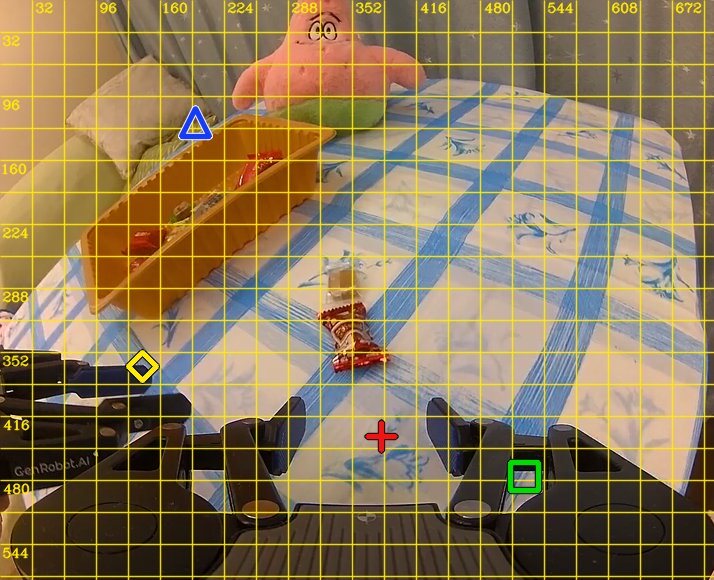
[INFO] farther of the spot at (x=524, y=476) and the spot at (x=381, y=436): The spot at (x=381, y=436)
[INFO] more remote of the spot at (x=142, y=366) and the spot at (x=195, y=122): The spot at (x=195, y=122)
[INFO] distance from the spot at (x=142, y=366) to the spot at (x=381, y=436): 0.157 metres
